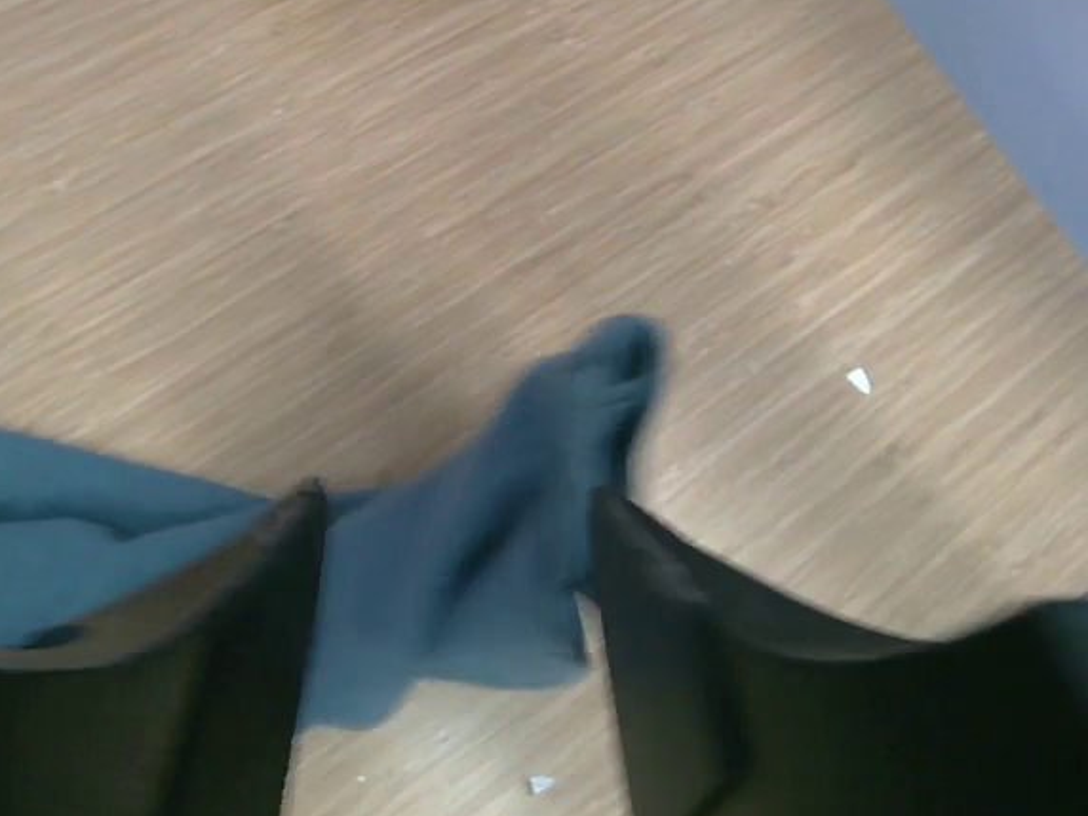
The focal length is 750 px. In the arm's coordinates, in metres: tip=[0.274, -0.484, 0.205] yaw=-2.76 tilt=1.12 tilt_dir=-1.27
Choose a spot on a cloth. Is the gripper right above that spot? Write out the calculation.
Cloth: at (8, 533)
Going straight down, the gripper lands at: (412, 548)
Gap right in the image: about -0.153 m
Gap up in the image: about 0.005 m
Image right, in the arm's axes = (cos(yaw), sin(yaw)) = (cos(-2.76), sin(-2.76)) = (-0.928, -0.372)
Image up, in the arm's axes = (-sin(yaw), cos(yaw)) = (0.372, -0.928)
Move = gap right * image right + gap up * image up = -0.153 * (-0.928, -0.372) + 0.005 * (0.372, -0.928) = (0.144, 0.052) m
Goal = tip + move = (0.274, -0.484) + (0.144, 0.052) = (0.418, -0.432) m
Distance to move = sqrt(0.144^2 + 0.052^2) = 0.153 m
Lined up (within 0.02 m)? 0.153 >= 0.02, so no
